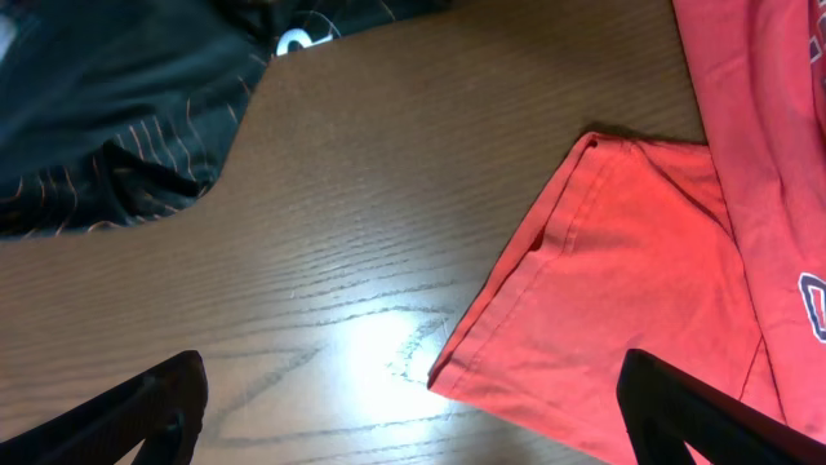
[request] What would it take, sideways and vertically, for the arm to point at the patterned cloth at [124, 101]? In cm, please.
[reply] 16.3 left, 4.0 up
[request] Is the gripper going to be short of the patterned cloth at [124, 101] even after moving 29 centimetres in the direction it points?
[reply] No
